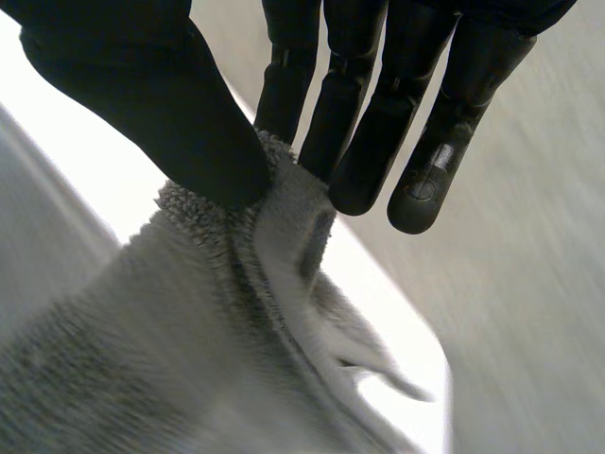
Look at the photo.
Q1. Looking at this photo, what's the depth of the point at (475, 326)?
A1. It's about 63.7 cm away.

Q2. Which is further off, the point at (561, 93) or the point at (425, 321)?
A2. The point at (425, 321) is further.

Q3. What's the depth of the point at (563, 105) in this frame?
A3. 51.4 cm or so.

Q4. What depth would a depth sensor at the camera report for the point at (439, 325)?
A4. It's 65.7 cm away.

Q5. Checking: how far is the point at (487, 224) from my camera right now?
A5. The point at (487, 224) sits about 58.7 cm away.

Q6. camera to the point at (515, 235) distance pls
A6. 57.6 cm, roughly.

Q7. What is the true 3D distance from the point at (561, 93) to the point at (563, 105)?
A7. Approximately 1.7 cm.

